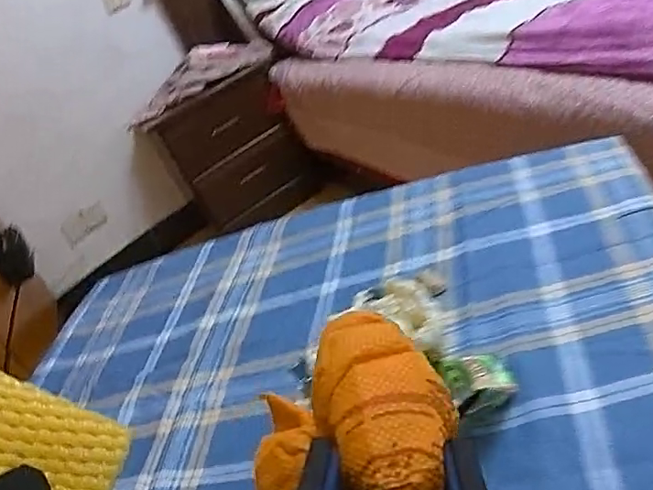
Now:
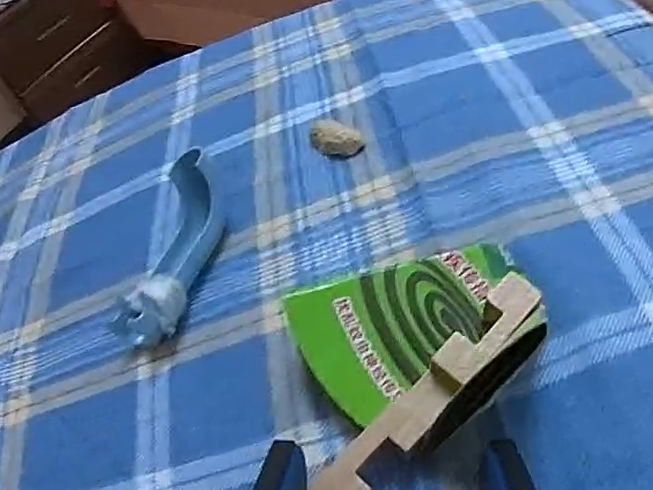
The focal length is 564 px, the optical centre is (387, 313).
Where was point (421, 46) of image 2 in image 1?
[496, 220]
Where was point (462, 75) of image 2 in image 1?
[514, 246]
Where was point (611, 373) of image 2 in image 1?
[538, 427]
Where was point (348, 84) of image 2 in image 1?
[445, 245]
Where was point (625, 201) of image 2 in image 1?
[584, 335]
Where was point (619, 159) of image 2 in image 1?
[590, 308]
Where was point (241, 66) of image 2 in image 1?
[381, 219]
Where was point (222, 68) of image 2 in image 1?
[368, 218]
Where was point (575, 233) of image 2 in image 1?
[546, 352]
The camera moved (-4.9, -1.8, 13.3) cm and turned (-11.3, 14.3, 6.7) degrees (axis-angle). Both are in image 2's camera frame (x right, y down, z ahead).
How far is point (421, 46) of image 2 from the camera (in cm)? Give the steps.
Match in image 1: (496, 220)
Lens distortion: too large to triangulate
Depth ≈ 24.7 cm
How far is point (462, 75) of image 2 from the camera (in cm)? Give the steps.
Match in image 1: (514, 246)
Lens distortion: too large to triangulate
Depth ≈ 22.4 cm
